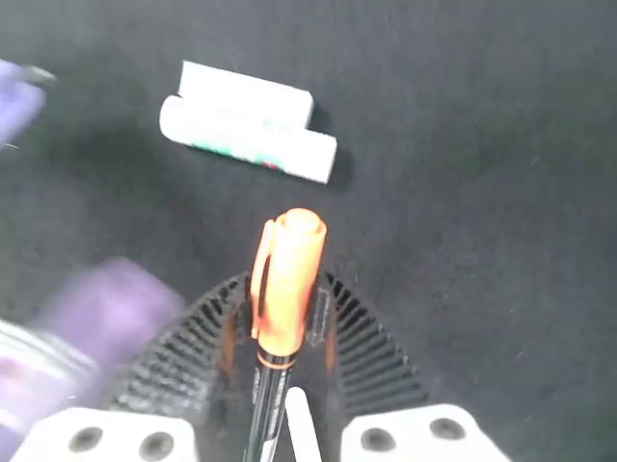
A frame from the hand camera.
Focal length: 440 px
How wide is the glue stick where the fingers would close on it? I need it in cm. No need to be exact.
Roughly 2 centimeters.

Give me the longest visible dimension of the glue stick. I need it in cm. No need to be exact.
9 centimeters.

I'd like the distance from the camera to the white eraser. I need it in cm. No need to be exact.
Somewhere near 22 centimeters.

